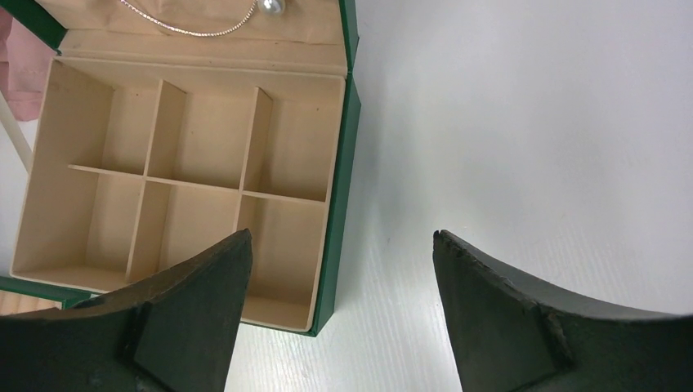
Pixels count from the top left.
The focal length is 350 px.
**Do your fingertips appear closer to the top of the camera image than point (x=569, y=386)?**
Yes

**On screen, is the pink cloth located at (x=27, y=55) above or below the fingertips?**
Above

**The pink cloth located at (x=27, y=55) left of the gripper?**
Yes

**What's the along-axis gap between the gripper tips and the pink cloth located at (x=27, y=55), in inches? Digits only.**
6.8

